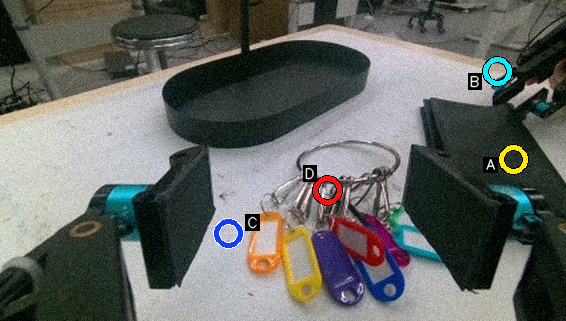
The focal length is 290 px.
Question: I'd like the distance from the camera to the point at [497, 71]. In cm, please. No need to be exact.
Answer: About 48 centimetres.

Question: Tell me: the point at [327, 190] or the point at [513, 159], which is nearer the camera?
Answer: The point at [327, 190].

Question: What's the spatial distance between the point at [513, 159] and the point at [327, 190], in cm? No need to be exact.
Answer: About 18 centimetres.

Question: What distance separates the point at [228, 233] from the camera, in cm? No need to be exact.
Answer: About 21 centimetres.

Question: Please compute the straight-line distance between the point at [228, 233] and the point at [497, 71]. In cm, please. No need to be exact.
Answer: About 52 centimetres.

